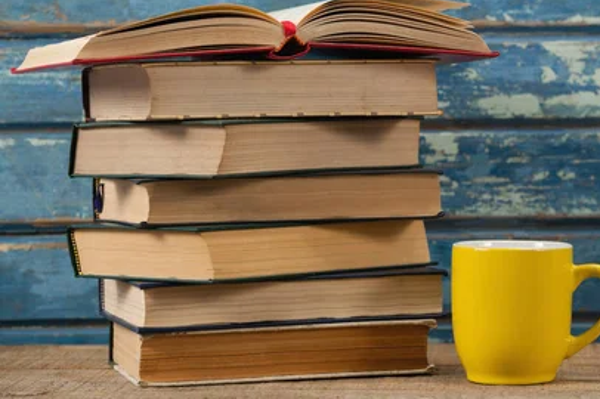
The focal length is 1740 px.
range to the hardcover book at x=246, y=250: 3.8 feet
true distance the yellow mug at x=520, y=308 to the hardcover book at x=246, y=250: 0.6 feet
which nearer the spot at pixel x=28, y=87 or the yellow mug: the yellow mug
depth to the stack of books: 3.9 feet
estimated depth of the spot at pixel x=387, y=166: 4.0 feet
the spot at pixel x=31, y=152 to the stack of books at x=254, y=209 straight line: 1.0 feet
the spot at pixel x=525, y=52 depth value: 4.7 feet
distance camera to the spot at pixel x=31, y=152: 4.6 feet
